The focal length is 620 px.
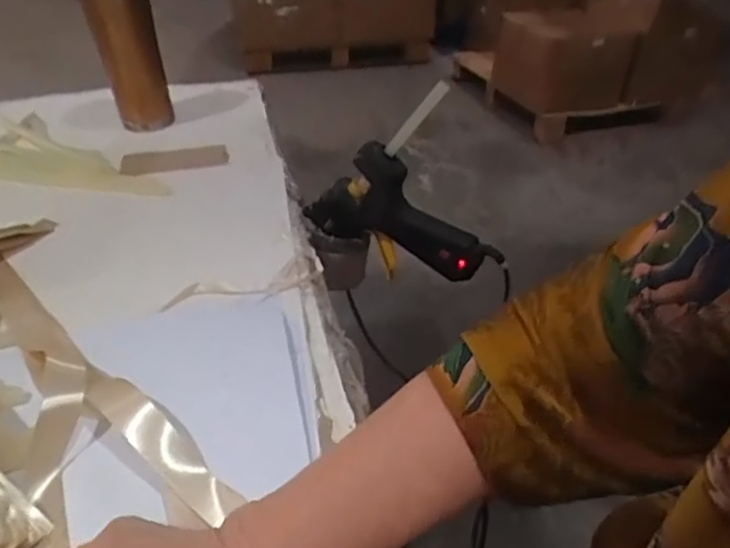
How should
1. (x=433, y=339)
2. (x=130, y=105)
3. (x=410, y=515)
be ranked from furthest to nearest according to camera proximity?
(x=433, y=339), (x=130, y=105), (x=410, y=515)

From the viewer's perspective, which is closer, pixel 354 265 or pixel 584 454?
pixel 584 454

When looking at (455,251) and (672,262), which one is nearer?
(672,262)

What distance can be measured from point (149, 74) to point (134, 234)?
0.814ft

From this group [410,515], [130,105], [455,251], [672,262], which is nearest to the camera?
[672,262]

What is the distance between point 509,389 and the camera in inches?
12.25

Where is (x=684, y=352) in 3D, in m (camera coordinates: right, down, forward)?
(0.141, 0.035, 0.274)

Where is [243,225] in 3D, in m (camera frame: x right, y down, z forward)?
(-0.122, -0.048, 0.619)

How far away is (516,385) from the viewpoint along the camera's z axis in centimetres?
31.2

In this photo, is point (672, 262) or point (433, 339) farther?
point (433, 339)

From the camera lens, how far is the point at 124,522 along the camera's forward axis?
0.299 meters

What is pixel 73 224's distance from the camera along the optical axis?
0.616 meters

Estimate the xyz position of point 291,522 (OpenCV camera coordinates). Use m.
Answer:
(-0.035, 0.118, 0.295)

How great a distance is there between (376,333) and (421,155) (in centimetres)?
118.3

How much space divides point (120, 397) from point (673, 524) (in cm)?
32.8

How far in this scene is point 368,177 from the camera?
1.985 feet

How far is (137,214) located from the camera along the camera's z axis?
64.1cm

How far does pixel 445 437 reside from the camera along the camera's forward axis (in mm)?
306

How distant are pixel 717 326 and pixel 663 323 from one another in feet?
0.069

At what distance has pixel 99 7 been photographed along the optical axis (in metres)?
0.709

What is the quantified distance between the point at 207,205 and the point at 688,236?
1.605ft

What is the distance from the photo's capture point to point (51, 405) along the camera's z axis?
15.66 inches
